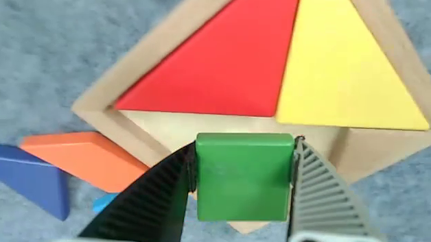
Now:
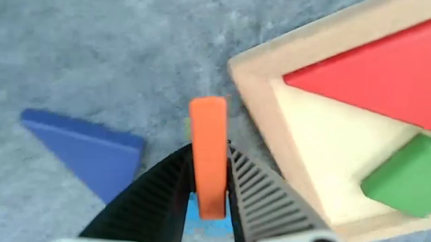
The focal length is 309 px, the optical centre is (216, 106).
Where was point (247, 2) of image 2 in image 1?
[86, 35]
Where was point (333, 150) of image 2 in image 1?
hidden
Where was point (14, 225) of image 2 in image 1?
out of view
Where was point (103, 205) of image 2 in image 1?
[56, 212]
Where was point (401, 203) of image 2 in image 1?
hidden
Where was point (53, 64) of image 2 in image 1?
out of view
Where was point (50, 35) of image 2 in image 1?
out of view
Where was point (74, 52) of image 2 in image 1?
out of view
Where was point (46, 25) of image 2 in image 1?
out of view
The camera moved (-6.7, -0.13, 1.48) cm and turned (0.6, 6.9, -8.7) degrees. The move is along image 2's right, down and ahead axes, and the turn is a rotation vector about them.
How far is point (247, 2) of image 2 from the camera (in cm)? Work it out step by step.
In image 1: (86, 35)
Lens distortion: small
Corrected for the turn = (86, 35) rotated by (-0.6, -6.9, 8.7) degrees = (53, 12)
Parallax in x = 53 - 247 = -194 px
Pixels from centre = 53 - 216 = -163 px
Depth = (focal length · move right - pixels from centre · move ahead) / parallax = (309 · (-6.7) - (-163) · 1.48) / (-194) = (-2070.3 - (-241.24)) / (-194) = -1829.06 / (-194) = 9.4 cm
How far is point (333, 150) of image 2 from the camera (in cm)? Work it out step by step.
In image 1: hidden, so can't triangulate
Depth ≈ 12.8 cm
